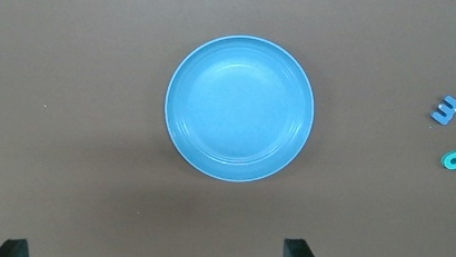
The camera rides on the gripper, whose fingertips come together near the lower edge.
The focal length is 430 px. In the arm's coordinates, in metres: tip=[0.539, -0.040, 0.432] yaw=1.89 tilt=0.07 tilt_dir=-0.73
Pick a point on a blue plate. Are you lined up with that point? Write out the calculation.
Blue plate: pixel (238, 109)
Where the gripper would land: (195, 93)
Gap right in the image ≈ 0.059 m
Gap up in the image ≈ -0.024 m
Image right, in the arm's axes = (cos(yaw), sin(yaw)) = (cos(1.89), sin(1.89)) = (-0.314, 0.949)
Image up, in the arm's axes = (-sin(yaw), cos(yaw)) = (-0.949, -0.314)
Move = gap right × image right + gap up × image up = 0.059 × (-0.314, 0.949) + (-0.024) × (-0.949, -0.314) = (0.004, 0.064) m
Target = tip + move = (0.539, -0.040) + (0.004, 0.064) = (0.543, 0.024) m
Distance to move = √(0.004² + 0.064²) = 0.064 m
Lined up (within 0.02 m)? 0.064 ≥ 0.02, so no
